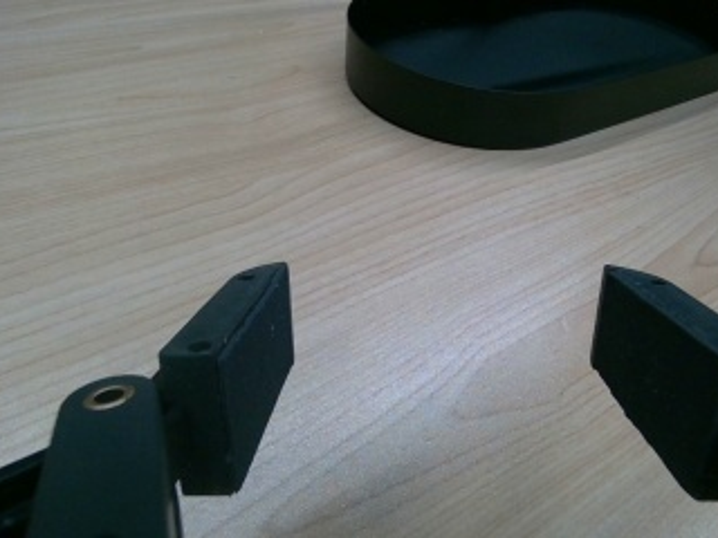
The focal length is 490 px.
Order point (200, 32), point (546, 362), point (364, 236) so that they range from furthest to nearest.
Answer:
point (200, 32) → point (364, 236) → point (546, 362)

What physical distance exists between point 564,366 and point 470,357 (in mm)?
31

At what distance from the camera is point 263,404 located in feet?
0.283

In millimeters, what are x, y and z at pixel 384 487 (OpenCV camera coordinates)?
(7, 58, 128)

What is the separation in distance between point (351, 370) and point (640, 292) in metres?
0.091

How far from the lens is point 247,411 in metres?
0.079

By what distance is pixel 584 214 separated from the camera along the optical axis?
0.682ft

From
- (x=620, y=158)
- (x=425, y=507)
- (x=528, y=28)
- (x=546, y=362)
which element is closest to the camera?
(x=425, y=507)

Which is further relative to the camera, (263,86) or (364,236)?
(263,86)

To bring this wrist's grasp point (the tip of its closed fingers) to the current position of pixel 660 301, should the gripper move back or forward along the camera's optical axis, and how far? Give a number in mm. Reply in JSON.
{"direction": "back", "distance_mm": 33}

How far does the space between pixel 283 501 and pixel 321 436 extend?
0.019 metres

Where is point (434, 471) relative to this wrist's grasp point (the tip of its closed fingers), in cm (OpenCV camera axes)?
(0.2, 4.8, 1.9)

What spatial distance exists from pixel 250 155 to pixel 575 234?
0.149 metres

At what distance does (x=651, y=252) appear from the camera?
0.632 feet

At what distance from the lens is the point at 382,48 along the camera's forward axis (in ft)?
1.001

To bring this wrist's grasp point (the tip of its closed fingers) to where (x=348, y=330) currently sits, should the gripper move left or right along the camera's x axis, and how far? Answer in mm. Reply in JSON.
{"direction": "left", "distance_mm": 22}

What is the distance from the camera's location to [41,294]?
0.170 metres

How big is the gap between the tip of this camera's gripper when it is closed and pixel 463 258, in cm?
7.9

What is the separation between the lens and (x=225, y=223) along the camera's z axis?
0.646 ft

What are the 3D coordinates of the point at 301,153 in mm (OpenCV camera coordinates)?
(-26, -54, 232)

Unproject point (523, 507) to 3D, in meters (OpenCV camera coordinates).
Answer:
(0.043, 0.063, 0.124)

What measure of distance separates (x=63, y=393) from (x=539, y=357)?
144mm

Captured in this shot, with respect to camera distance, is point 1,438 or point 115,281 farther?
point 115,281

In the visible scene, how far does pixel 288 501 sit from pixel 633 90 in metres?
0.258

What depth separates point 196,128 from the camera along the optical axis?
0.794 feet

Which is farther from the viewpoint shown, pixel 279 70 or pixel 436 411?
pixel 279 70

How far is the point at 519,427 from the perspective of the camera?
0.459ft
